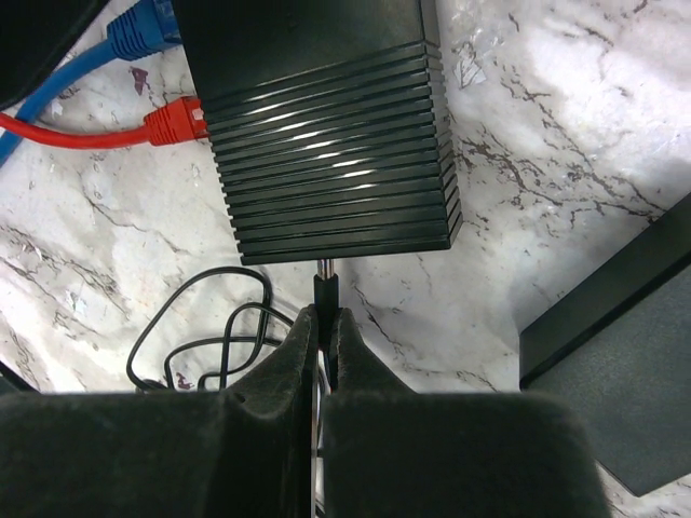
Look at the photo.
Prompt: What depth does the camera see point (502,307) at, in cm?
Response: Around 14 cm.

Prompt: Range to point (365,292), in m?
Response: About 0.15 m from the camera.

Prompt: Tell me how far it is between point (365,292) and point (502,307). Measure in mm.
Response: 47 mm or so.

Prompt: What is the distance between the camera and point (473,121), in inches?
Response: About 5 in from the camera.

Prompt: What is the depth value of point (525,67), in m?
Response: About 0.11 m from the camera.

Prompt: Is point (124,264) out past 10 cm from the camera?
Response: yes

